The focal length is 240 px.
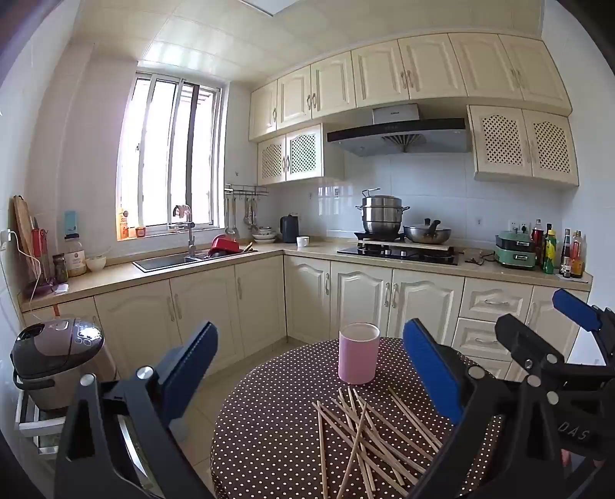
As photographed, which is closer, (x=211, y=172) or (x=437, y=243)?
(x=437, y=243)

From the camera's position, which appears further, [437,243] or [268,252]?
[268,252]

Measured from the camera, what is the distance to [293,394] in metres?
0.397

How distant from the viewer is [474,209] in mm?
1334

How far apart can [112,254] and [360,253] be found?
5.316 feet

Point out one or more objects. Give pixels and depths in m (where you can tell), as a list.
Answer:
- pink cylindrical cup (358, 353): 0.410 m
- rice cooker (54, 357)
- brown polka-dot cloth (277, 434): 0.298 m

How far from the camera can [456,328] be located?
103.8 centimetres

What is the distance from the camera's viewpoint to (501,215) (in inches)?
47.95

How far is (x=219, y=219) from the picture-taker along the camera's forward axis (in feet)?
6.278

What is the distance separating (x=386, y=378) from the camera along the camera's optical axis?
0.431 m

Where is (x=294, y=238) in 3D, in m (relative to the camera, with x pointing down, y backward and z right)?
(-0.166, -2.022, -0.132)

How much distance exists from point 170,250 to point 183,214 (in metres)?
0.318

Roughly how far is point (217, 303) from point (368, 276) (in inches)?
34.60

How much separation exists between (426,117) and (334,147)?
30.93 inches

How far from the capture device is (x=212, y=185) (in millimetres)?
1869

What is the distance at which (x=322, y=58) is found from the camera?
1.360 metres

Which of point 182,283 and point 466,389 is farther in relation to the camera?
point 182,283

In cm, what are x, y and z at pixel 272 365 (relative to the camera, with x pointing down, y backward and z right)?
(24.5, -49.2, -8.4)
